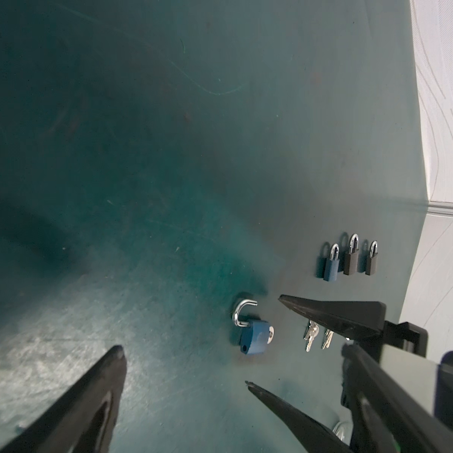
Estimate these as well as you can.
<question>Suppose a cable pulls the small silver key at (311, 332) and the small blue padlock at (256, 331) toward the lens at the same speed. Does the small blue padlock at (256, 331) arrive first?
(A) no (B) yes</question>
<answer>(B)</answer>
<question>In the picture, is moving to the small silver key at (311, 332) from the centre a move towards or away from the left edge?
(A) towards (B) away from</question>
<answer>(B)</answer>
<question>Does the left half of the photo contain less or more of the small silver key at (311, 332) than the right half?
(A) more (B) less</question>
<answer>(B)</answer>
